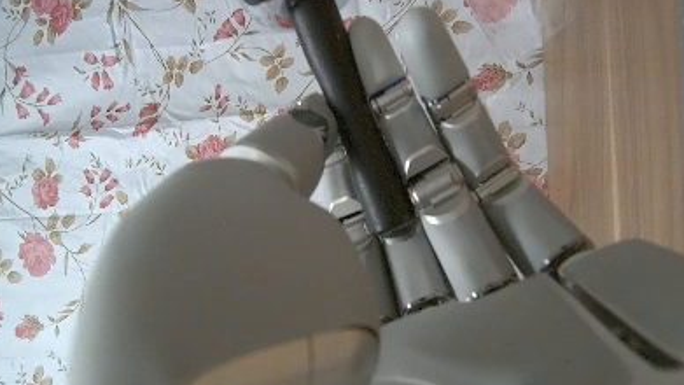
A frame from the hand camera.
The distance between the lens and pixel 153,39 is 24.2 in.
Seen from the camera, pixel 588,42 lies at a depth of 13.3 in.
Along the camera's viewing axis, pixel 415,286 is 4.2 in out.
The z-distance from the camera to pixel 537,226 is 3.8 in.
